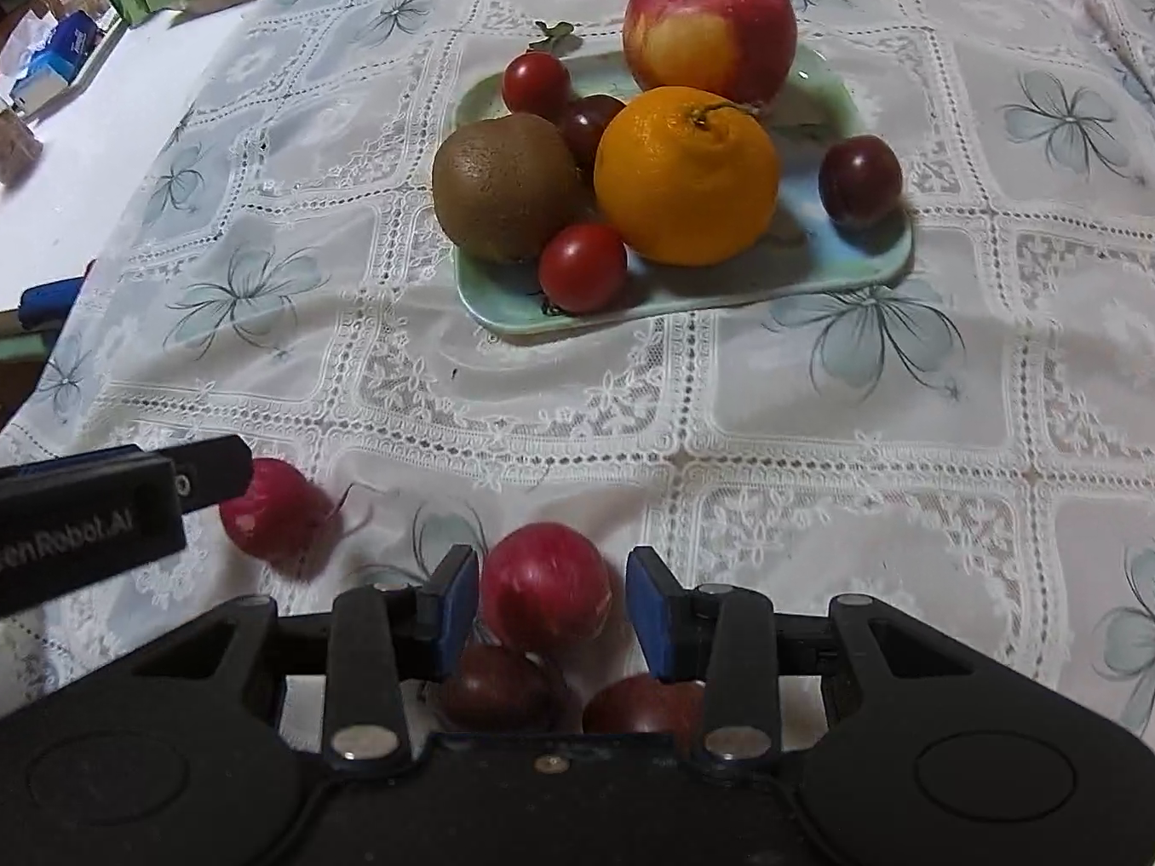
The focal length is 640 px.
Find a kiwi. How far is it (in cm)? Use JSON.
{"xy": [505, 188], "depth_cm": 22.4}
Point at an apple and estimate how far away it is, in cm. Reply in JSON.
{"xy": [709, 35], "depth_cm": 20.5}
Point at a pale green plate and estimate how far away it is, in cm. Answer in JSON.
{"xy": [505, 316], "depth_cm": 24.3}
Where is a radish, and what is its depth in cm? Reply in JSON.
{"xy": [275, 507], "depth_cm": 19.5}
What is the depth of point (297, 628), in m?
0.085
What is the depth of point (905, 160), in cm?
23.9
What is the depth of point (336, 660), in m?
0.072
